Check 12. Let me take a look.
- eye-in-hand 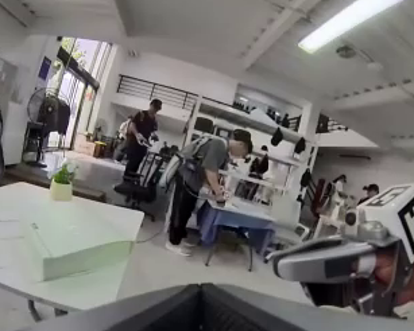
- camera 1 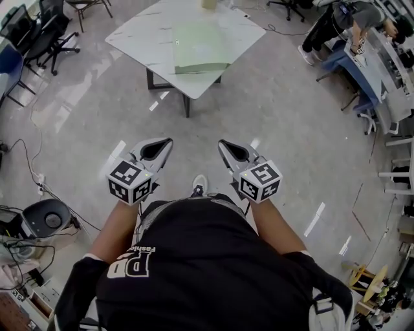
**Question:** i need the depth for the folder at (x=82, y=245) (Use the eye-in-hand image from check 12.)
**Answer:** 0.4 metres.

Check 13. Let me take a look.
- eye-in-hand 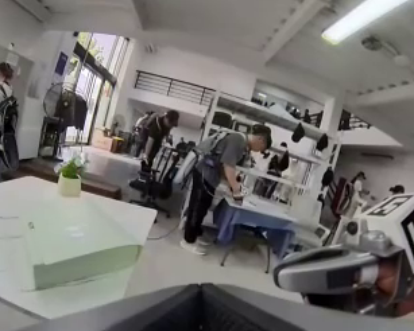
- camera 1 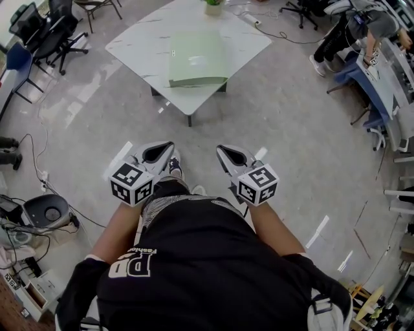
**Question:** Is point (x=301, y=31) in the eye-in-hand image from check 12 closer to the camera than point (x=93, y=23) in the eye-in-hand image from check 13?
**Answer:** Yes.

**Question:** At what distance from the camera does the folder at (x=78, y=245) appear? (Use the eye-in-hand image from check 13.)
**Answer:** 0.4 metres.

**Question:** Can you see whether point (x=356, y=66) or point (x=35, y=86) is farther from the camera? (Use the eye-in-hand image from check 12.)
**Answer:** Point (x=35, y=86).

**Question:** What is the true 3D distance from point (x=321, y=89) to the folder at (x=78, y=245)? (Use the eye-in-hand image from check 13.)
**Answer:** 3.8 metres.

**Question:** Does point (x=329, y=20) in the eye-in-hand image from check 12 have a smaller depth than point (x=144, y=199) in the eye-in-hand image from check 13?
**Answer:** Yes.

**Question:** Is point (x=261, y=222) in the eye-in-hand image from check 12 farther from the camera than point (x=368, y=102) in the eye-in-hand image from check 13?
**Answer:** No.

